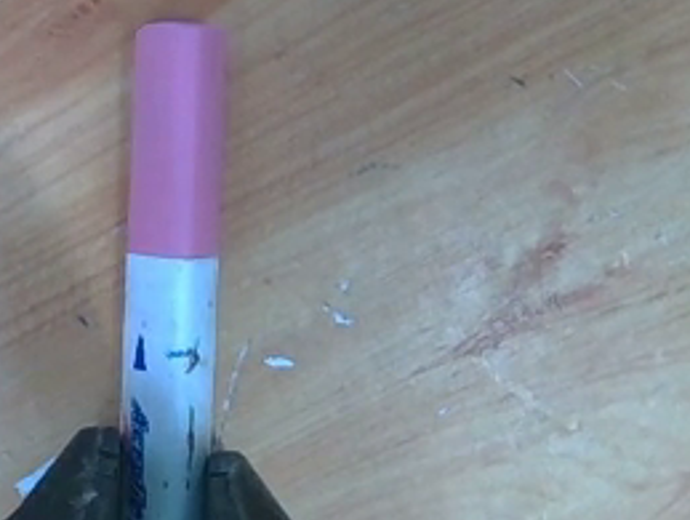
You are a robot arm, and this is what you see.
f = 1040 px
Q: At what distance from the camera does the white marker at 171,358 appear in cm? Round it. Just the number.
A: 14
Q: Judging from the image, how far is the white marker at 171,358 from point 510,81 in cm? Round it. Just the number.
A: 6
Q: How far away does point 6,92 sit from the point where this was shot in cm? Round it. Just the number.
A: 14
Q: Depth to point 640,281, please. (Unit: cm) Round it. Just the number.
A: 16
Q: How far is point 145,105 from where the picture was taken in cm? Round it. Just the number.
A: 14
